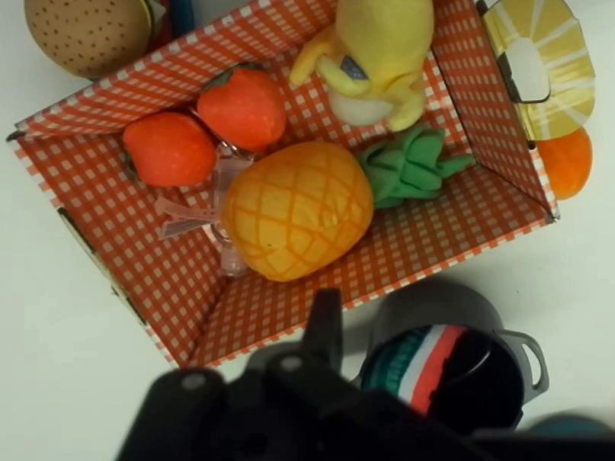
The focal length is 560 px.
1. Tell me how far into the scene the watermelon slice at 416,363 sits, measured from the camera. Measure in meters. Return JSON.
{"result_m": 0.368}
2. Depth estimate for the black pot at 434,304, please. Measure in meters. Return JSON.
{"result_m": 0.395}
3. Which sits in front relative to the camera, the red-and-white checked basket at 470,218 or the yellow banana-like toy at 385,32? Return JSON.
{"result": "yellow banana-like toy"}
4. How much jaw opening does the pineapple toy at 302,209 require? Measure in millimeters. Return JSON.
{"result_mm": 93}
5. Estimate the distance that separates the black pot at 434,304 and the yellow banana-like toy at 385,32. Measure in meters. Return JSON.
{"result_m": 0.194}
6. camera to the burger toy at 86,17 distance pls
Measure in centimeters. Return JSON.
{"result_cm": 31.0}
